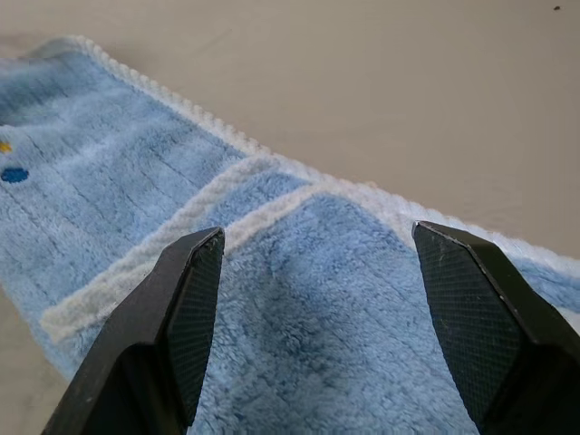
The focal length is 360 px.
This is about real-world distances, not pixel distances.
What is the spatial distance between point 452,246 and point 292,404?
0.195 feet

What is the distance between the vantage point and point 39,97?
0.187 meters

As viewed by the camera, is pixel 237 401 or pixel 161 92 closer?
pixel 237 401

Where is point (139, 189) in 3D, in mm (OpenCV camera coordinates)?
(-59, -11, 145)

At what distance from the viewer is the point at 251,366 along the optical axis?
101mm

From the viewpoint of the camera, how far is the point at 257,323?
0.109 m

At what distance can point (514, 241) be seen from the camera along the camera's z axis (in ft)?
0.438

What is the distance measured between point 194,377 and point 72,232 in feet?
0.292

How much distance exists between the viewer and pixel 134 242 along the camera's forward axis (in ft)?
0.419

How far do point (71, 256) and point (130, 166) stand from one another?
0.047 metres

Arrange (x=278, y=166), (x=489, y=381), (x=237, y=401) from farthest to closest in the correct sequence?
1. (x=278, y=166)
2. (x=237, y=401)
3. (x=489, y=381)

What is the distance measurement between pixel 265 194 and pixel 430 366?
0.082 metres

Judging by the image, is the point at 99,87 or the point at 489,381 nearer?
the point at 489,381

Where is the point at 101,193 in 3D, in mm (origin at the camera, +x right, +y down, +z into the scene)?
(-74, -9, 143)

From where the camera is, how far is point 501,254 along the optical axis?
0.074m

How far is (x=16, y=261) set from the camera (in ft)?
0.414

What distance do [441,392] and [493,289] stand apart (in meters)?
0.050

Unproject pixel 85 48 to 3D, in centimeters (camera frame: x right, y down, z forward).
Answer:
(-11.9, -10.1, 21.1)

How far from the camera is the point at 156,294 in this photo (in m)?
0.065

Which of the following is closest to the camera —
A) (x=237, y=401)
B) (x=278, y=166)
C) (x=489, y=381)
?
(x=489, y=381)

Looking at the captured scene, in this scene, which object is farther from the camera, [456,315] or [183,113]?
[183,113]

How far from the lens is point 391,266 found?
0.391 feet

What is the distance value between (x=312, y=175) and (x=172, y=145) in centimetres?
6.6
